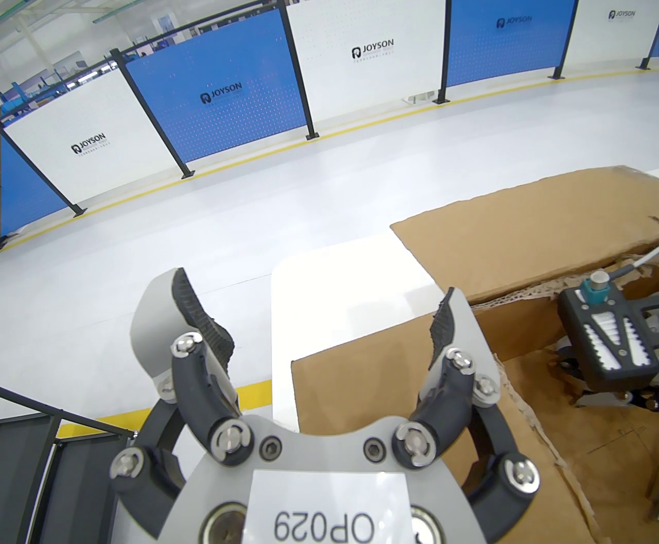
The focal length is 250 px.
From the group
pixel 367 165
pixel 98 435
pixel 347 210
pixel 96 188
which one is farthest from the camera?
pixel 96 188

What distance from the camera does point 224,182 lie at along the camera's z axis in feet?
7.31

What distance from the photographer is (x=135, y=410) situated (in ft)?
3.48

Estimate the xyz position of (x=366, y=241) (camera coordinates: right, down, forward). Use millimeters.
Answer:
(88, -66, 461)

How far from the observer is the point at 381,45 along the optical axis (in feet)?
6.89

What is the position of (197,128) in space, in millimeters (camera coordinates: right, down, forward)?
(-1162, -1423, 2285)

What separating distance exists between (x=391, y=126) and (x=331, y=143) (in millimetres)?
595

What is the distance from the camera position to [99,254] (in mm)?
1899

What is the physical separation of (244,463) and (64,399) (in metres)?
1.78

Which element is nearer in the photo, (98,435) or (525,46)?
(98,435)

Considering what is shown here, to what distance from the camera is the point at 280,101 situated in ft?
7.43

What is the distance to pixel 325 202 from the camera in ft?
5.58

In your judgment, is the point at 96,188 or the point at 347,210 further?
the point at 96,188

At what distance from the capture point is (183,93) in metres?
2.08

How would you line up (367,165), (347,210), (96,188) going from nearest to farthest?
(347,210) < (367,165) < (96,188)

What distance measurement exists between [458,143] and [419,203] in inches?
34.38

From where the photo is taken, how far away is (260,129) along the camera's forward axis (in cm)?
239.4

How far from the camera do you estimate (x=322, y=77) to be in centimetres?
219.9

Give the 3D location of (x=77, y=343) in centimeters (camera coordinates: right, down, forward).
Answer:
(-142.8, 38.9, 137.0)

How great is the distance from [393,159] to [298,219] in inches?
36.91

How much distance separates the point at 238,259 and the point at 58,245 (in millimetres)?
2054

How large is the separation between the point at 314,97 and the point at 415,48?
102.6 cm

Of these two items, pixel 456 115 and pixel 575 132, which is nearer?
pixel 575 132
